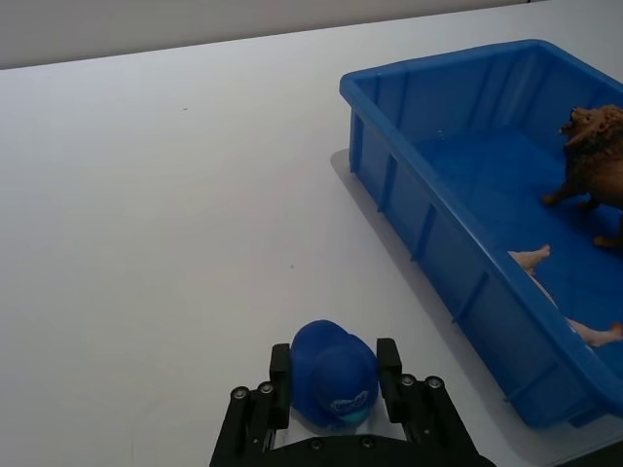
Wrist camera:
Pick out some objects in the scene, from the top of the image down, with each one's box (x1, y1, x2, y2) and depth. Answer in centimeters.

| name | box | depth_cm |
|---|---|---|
| blue plastic bin | [341, 40, 623, 427] | 30.2 |
| brown lion figurine | [542, 105, 623, 247] | 22.5 |

